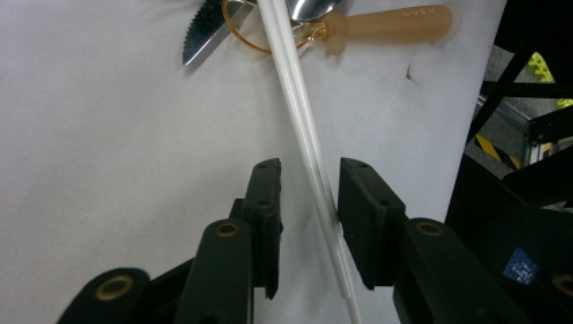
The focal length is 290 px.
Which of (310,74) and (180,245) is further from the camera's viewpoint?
(310,74)

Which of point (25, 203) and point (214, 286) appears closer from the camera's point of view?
point (214, 286)

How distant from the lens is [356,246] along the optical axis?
0.085 m

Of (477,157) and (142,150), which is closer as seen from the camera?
(142,150)

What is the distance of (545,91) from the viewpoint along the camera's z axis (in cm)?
107.8

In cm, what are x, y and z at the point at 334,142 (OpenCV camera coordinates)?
(2.2, -0.9, 13.5)

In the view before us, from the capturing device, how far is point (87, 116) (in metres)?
0.108

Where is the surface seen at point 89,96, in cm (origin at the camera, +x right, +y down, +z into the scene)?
(-7.4, -2.5, 11.0)

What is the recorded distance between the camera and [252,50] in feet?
0.444

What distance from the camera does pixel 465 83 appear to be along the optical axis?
0.172m

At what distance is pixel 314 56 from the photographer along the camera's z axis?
144 millimetres

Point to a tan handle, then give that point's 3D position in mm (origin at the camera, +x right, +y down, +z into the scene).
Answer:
(389, 23), at (52, -70, 147)

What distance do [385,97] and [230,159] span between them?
0.087m

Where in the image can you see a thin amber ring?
(235,33)

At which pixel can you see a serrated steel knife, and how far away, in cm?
[206, 30], 12.6 cm

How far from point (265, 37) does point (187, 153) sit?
0.067 metres

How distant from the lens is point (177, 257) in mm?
105

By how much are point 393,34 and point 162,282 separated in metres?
0.150

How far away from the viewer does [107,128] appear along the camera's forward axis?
10.9cm

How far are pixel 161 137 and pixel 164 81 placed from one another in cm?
2.4
